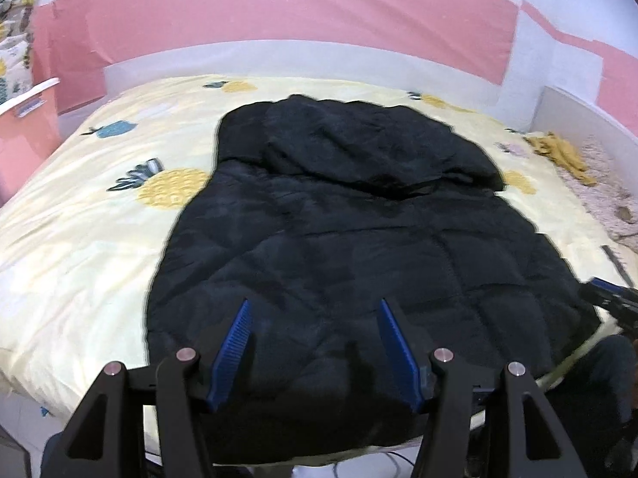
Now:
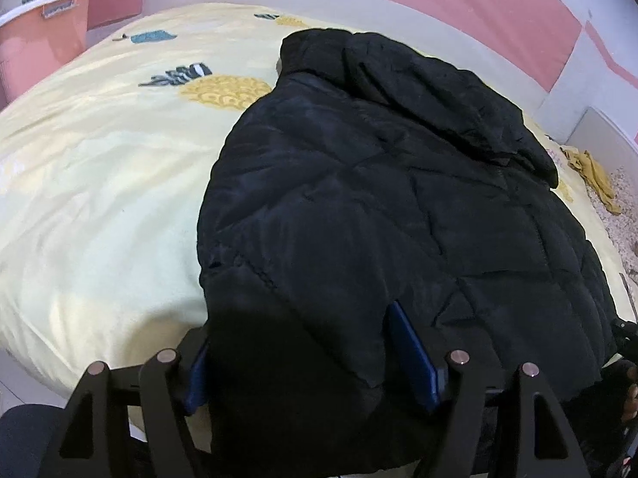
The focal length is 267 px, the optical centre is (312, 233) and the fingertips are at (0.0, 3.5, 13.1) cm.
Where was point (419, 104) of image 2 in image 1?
[326, 165]
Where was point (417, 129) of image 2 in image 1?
[323, 191]
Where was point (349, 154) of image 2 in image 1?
[248, 241]
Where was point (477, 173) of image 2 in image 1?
[375, 220]
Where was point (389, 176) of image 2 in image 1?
[281, 250]
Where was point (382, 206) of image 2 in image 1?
[270, 279]
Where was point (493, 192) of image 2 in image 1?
[393, 233]
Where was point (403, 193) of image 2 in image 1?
[293, 262]
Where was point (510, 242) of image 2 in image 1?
[404, 279]
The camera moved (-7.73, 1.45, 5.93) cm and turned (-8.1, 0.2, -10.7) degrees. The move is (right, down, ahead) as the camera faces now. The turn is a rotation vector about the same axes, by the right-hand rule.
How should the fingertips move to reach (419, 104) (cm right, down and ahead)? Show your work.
Same point in image 1: (326, 165)
Lens distortion: too large to triangulate
Depth: about 24.1 cm
Right of the camera: about 11.4 cm
Down from the camera: about -13.6 cm
From the fingertips = (right, down, depth) - fingertips = (11.4, -13.6, 24.1) - (0.0, 3.5, 13.1) = (11.4, -17.1, 11.0) cm
Between the fingers? no
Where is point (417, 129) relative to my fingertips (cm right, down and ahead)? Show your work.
Same point in image 1: (323, 191)
Lens distortion: too large to triangulate
Depth: about 22.6 cm
Right of the camera: about 10.0 cm
Down from the camera: about -9.9 cm
From the fingertips = (right, down, depth) - fingertips = (10.0, -9.9, 22.6) - (0.0, 3.5, 13.1) = (10.0, -13.4, 9.5) cm
Between the fingers? no
